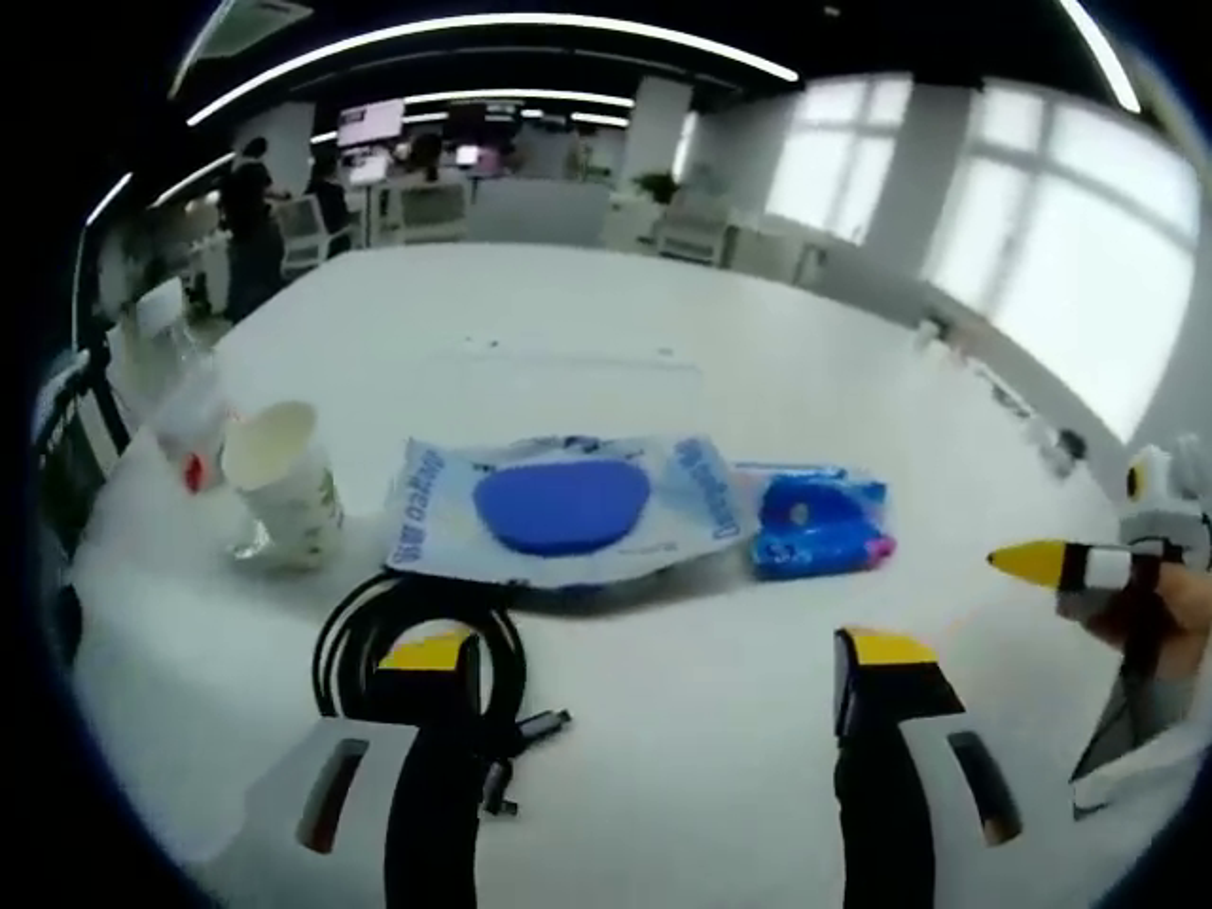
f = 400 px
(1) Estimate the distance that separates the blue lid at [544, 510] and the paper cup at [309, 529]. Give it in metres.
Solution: About 0.143 m.
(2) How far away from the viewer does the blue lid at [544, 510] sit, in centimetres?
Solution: Maybe 23.3 cm.
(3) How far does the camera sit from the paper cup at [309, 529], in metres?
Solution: Approximately 0.158 m.
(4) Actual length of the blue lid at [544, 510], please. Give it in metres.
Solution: It's about 0.101 m long.
